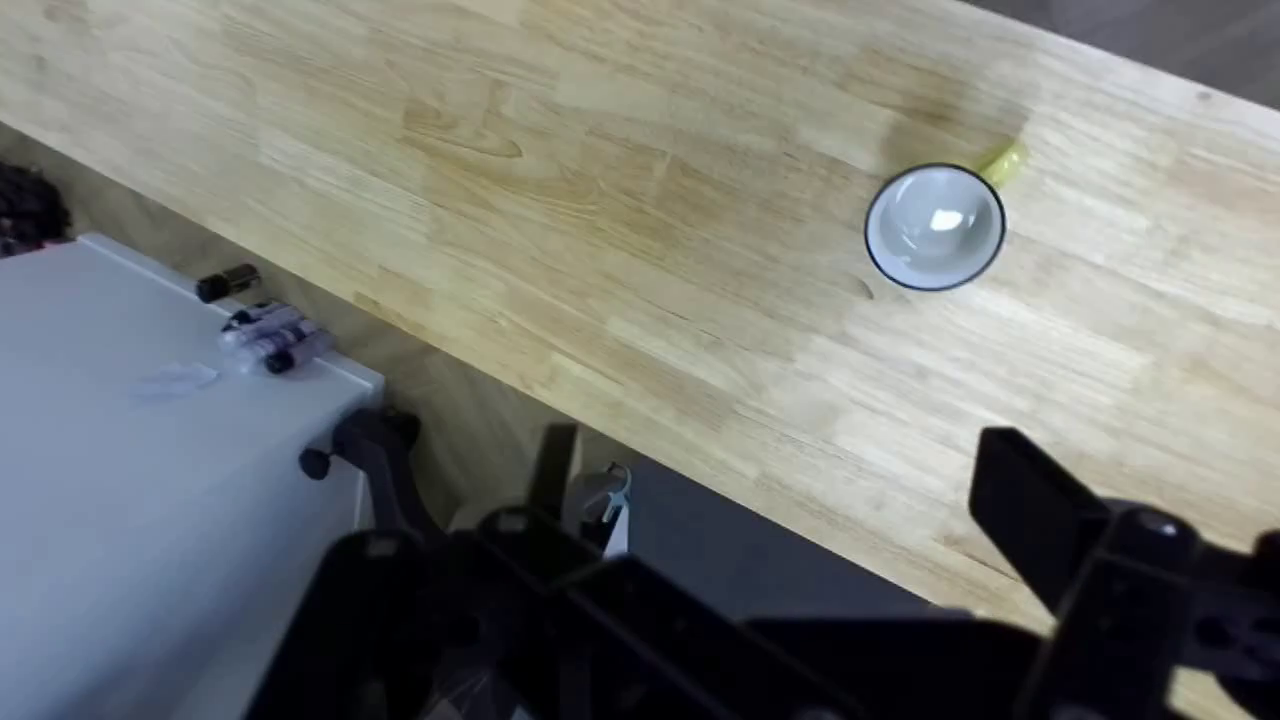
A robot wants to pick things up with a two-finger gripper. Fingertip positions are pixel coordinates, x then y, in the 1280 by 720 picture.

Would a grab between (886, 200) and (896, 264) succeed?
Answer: No

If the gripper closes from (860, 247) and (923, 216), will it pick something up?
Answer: Yes

